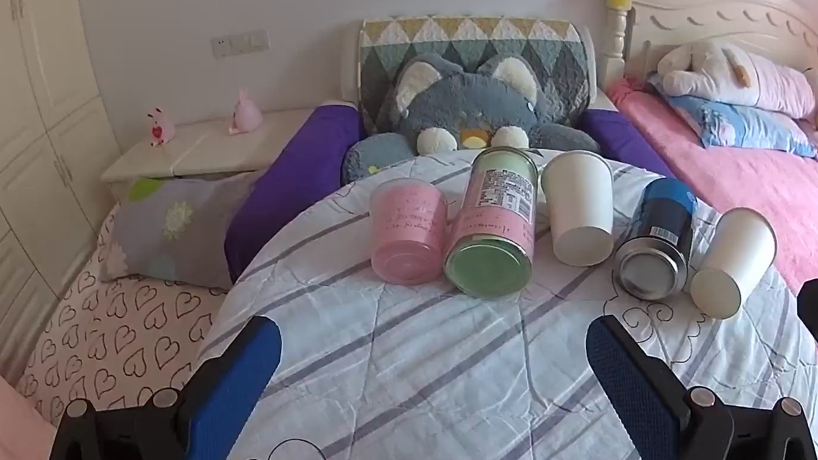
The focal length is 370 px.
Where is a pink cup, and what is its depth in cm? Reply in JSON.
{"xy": [406, 232], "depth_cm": 27.0}
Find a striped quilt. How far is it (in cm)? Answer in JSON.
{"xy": [439, 387], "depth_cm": 21.9}
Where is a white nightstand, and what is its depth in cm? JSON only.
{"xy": [200, 154], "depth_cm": 107.0}
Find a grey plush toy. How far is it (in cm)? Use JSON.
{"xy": [468, 100], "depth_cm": 86.6}
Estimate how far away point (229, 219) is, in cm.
83.2
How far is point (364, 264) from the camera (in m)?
0.312
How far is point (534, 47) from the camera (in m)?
0.939
